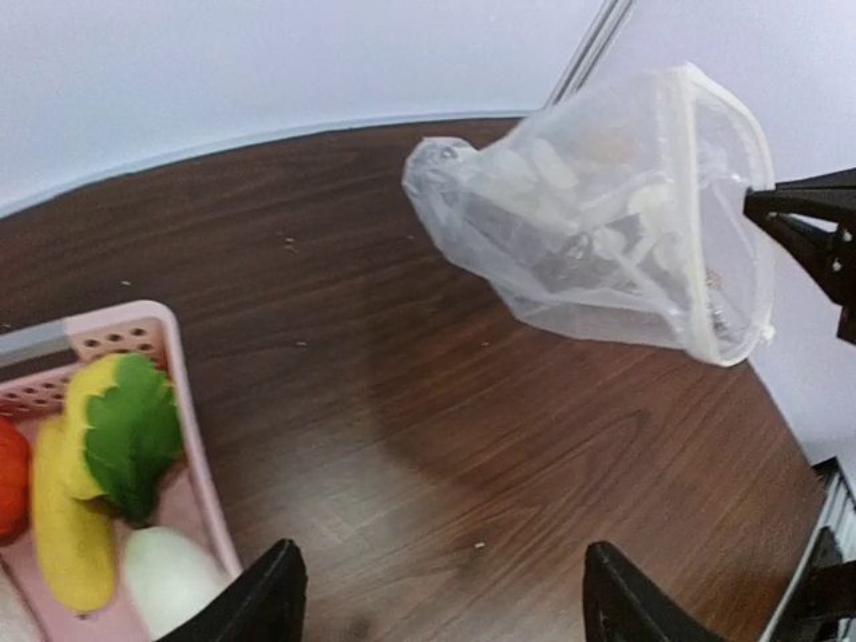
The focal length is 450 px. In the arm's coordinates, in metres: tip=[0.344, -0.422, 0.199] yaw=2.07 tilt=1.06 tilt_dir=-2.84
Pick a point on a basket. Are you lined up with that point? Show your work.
Basket: pixel (72, 347)
Going straight down, the gripper lands at: (339, 586)
Error right in the picture ≈ -0.176 m
Error up in the picture ≈ 0.091 m
Picture right, in the arm's axes = (cos(yaw), sin(yaw)) = (cos(2.07), sin(2.07)) = (-0.479, 0.878)
Picture up, in the arm's axes = (-sin(yaw), cos(yaw)) = (-0.878, -0.479)
Move = error right × picture right + error up × picture up = -0.176 × (-0.479, 0.878) + 0.091 × (-0.878, -0.479) = (0.004, -0.198) m
Goal = tip + move = (0.344, -0.422) + (0.004, -0.198) = (0.348, -0.620) m
Length of the move = √(0.004² + (-0.198)²) = 0.198 m
Lined up (within 0.02 m)? 0.198 ≥ 0.02, so no
